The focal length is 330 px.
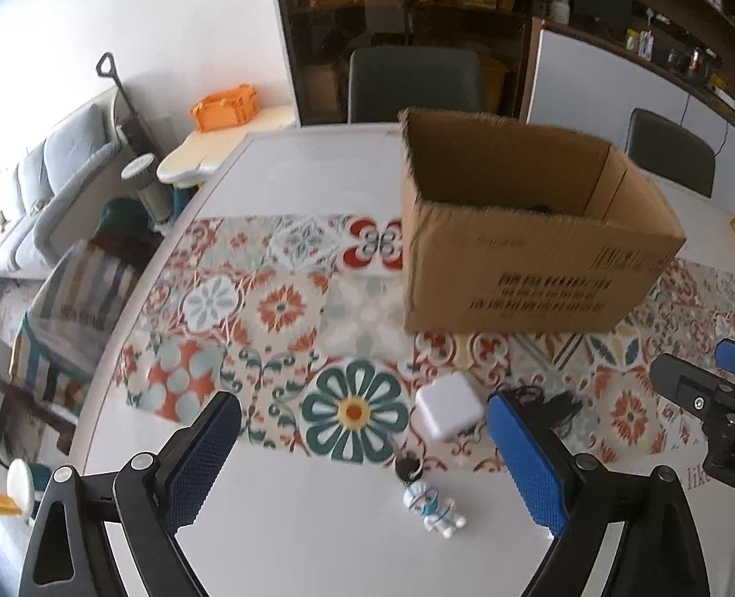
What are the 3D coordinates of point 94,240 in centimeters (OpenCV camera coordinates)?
(-41.4, -9.1, 35.5)

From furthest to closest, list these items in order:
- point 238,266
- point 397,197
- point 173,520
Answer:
point 397,197 > point 238,266 > point 173,520

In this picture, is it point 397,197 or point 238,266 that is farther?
point 397,197

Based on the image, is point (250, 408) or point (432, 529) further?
point (250, 408)

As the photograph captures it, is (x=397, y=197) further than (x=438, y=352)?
Yes

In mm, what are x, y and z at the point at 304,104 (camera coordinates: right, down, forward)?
(-241, -758, 1082)

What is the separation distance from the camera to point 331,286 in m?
0.339

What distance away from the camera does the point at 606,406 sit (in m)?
0.235

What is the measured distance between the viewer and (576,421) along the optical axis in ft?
0.763

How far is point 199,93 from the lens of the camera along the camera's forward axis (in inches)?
50.42

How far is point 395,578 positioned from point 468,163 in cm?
37.3

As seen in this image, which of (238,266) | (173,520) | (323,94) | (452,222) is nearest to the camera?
(173,520)

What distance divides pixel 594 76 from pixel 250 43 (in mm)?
1417

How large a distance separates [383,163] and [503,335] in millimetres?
331

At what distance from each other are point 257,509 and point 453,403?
17.9cm

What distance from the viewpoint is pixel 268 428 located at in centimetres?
25.3

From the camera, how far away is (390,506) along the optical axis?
0.690 ft

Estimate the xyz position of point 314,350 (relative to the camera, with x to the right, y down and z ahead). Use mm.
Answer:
(-49, 48, 295)

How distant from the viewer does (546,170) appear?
28.4 centimetres

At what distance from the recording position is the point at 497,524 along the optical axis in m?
0.192

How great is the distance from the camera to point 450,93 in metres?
0.743

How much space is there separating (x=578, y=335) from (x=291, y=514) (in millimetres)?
318

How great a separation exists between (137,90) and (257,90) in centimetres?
81.3
